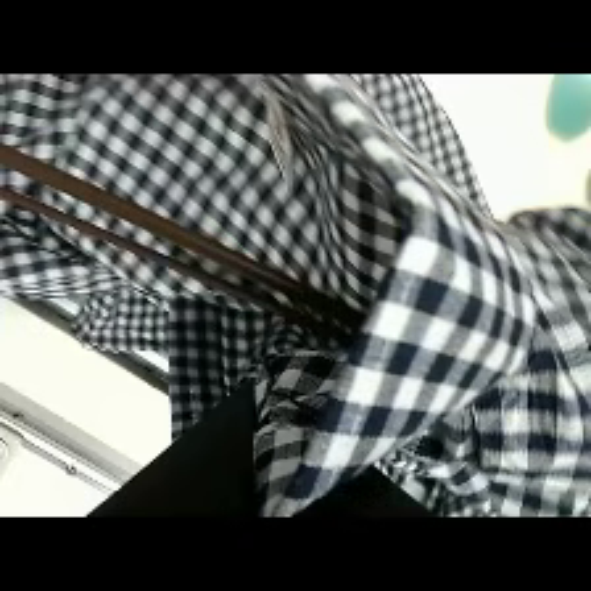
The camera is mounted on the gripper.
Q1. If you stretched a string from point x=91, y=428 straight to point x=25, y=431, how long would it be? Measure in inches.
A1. Just about 2 inches.

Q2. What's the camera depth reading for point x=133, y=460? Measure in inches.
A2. Maybe 19 inches.

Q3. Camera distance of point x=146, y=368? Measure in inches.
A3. Looks like 18 inches.

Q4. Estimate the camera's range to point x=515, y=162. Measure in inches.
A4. It's 16 inches away.

